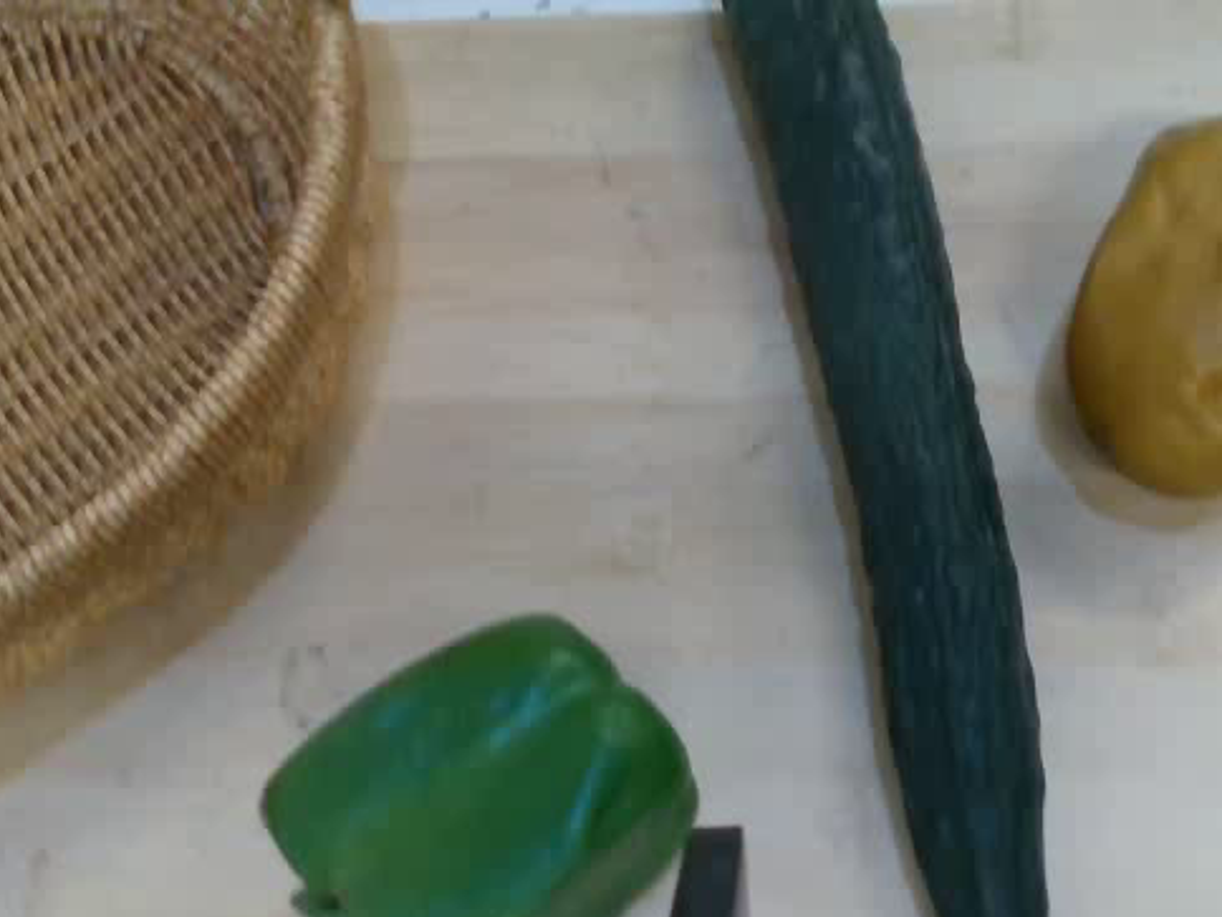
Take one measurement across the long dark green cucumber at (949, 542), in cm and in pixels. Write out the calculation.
True span ~ 3.3 cm
Edges: (865, 562), (1003, 531)
Span in the image = sqrt((1003 - 865)**2 + (562 - 531)**2) = 141 px
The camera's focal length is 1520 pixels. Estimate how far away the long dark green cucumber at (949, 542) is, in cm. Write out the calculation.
Depth = focal length * true span / span in the image = 1520 * 3.3 / 141 = 35.6 cm
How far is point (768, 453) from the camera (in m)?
0.399
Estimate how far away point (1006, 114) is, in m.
0.422
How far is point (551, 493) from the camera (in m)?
0.402
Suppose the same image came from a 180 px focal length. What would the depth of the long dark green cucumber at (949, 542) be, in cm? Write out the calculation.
Depth = focal length * true span / span in the image = 180 * 3.3 / 141 = 4.2 cm
